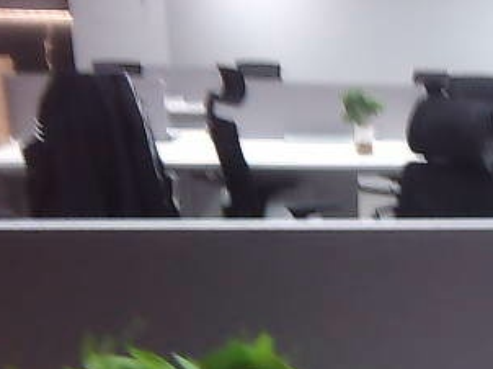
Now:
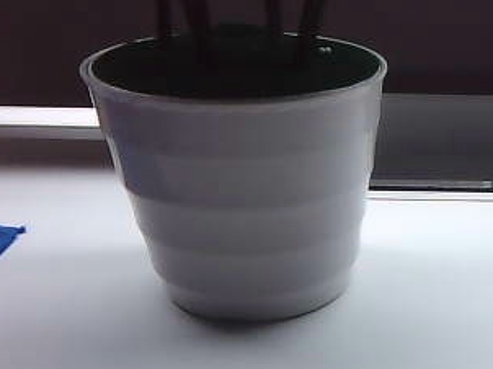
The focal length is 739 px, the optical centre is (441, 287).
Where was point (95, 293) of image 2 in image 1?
out of view
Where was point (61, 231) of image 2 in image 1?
out of view
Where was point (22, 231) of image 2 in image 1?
out of view
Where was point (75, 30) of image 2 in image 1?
out of view
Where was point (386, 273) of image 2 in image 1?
out of view
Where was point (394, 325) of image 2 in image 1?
out of view
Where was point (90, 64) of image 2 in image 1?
out of view
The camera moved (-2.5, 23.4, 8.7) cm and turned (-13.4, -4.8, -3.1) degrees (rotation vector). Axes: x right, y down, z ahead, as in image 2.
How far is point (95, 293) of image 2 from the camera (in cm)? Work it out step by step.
In image 1: out of view, so can't triangulate
Estimated depth: about 46.0 cm
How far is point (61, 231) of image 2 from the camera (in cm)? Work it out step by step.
In image 1: out of view, so can't triangulate
Estimated depth: about 53.3 cm
